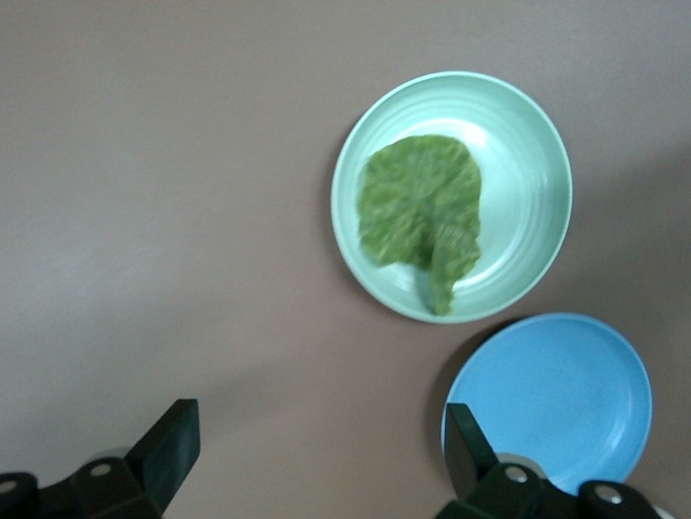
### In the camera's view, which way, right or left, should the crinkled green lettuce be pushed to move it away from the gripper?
right

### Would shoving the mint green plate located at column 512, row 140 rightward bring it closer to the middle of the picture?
no

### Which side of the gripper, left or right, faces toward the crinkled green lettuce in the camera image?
right

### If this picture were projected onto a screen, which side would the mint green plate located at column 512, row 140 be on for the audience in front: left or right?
right

